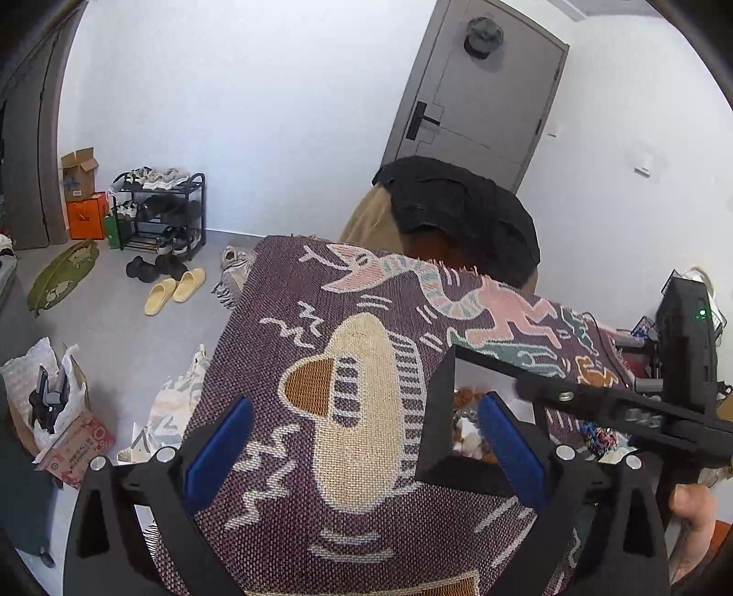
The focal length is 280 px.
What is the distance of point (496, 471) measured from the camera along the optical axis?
0.169 meters

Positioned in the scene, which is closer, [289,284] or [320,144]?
[289,284]

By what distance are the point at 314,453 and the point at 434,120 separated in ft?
5.358

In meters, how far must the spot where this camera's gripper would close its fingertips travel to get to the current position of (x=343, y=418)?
0.116

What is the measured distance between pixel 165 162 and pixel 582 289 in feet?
7.859

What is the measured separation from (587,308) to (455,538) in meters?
1.220

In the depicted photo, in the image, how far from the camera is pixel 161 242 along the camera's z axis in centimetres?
132.8

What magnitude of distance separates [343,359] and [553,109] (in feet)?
6.382

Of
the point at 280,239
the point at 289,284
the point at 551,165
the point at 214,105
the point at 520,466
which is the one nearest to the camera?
the point at 520,466

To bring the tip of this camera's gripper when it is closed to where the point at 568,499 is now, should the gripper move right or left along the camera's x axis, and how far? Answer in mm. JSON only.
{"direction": "right", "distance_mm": 52}

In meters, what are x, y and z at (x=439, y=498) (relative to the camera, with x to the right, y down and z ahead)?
(0.060, 0.152, 0.191)

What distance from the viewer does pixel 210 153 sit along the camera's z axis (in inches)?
49.75

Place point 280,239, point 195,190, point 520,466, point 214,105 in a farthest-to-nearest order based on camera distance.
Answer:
point 195,190, point 214,105, point 280,239, point 520,466

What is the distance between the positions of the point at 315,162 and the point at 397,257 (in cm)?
127.4

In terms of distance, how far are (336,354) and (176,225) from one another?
1.584 metres

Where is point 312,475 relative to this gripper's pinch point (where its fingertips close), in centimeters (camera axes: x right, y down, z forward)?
(-4.1, 8.6, 5.4)

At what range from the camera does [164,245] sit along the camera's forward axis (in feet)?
4.364

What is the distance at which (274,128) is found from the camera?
1.236 meters

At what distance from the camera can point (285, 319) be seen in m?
0.299

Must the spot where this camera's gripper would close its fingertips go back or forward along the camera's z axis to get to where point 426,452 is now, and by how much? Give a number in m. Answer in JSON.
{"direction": "forward", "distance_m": 0.075}

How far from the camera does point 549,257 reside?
4.068 ft

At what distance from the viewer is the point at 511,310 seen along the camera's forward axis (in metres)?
0.455

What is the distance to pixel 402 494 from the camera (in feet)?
0.620

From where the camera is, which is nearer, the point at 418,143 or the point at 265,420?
the point at 265,420

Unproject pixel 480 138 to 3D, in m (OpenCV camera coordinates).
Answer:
(0.666, -1.029, 1.316)

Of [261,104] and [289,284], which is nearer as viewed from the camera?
[289,284]

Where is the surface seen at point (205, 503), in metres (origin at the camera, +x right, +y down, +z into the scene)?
(-0.049, 0.058, 0.061)
